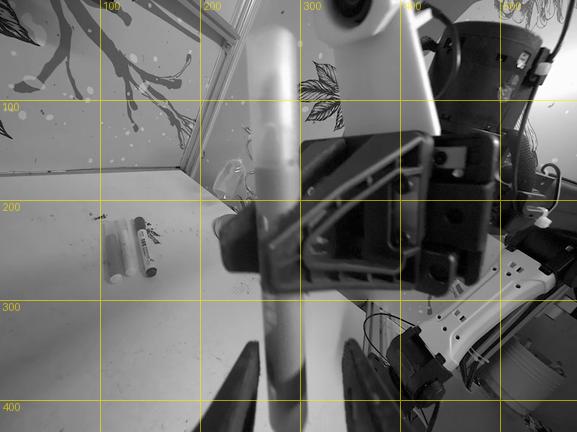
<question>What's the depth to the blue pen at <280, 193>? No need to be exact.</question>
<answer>0.07 meters</answer>
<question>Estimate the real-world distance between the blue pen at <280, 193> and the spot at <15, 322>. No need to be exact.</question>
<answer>0.39 meters</answer>
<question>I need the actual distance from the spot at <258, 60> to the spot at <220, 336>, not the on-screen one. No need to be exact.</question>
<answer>0.41 meters</answer>
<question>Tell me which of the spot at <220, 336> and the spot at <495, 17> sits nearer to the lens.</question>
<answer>the spot at <220, 336></answer>
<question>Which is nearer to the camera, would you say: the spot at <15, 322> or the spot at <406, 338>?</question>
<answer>the spot at <15, 322></answer>
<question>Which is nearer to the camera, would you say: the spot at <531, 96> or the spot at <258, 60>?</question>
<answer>the spot at <258, 60></answer>
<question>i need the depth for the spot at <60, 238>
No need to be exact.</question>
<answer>0.40 meters</answer>
